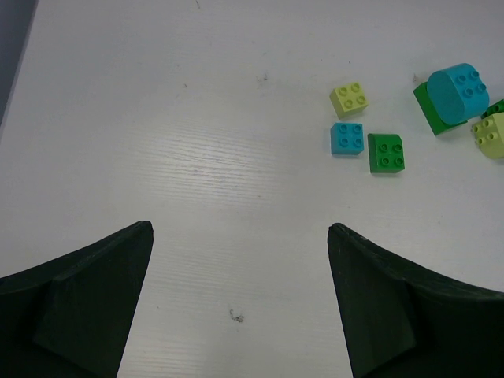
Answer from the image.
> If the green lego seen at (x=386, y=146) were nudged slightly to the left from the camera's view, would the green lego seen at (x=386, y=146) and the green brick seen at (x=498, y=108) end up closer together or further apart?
further apart
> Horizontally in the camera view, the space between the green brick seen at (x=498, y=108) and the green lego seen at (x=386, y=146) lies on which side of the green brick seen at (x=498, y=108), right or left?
left
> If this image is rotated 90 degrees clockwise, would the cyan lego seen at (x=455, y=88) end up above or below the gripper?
below
